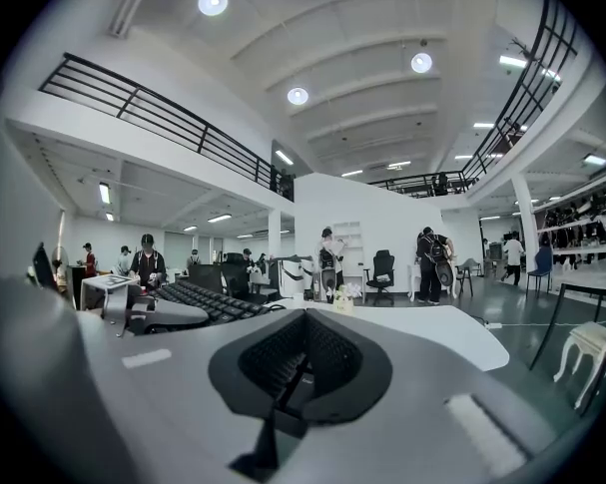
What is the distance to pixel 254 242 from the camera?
20.984 feet

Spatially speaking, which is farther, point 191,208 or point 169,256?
point 169,256

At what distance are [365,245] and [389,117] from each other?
4673 mm

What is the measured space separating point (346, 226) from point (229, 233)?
5.283m

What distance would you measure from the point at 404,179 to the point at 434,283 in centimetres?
347.7

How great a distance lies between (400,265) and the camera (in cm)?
294.8

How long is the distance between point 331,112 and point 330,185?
2.877m

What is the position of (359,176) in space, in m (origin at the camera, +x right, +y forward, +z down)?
(2.848, 6.856, -3.291)

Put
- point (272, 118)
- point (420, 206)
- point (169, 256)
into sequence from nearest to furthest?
point (420, 206), point (272, 118), point (169, 256)

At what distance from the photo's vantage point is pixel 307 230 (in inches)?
159.13

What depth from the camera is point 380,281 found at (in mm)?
2825

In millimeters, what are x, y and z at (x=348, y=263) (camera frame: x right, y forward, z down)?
(1087, 3467, 526)

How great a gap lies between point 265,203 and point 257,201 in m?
0.235

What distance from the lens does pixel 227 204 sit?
11.702ft

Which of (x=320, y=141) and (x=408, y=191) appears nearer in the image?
(x=408, y=191)

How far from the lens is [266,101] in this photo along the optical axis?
323.8cm

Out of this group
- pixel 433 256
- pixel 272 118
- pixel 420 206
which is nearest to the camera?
pixel 433 256

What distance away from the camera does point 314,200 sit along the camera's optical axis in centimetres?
402.6

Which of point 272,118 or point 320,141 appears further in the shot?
point 320,141

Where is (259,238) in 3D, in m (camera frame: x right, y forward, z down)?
(-1.899, 6.367, -0.166)

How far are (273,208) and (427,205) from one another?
3.652 meters

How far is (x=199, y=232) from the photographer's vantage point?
6039 millimetres

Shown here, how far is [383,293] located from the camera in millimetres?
3053
